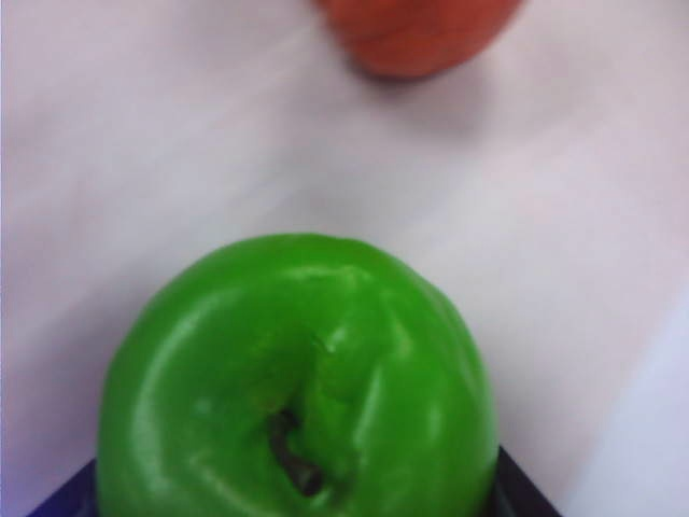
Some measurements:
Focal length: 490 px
### Tell me how far into the scene point <566, 327> sits, measured from the camera. Reply in plain English.
In camera coordinates, point <566, 327> has a depth of 15.2 cm.

### How far away does point <229, 436> sit from the point where this was shot? Reply in plain English.
The estimated depth of point <229, 436> from the camera is 7.9 cm.

### How far off is point <271, 417> from whoever took this picture? Reply in plain English.
The photo places point <271, 417> at a depth of 8.4 cm.

### Report the depth value at point <523, 168>. Reply in plain English.
The z-distance from the camera to point <523, 168> is 16.8 cm.

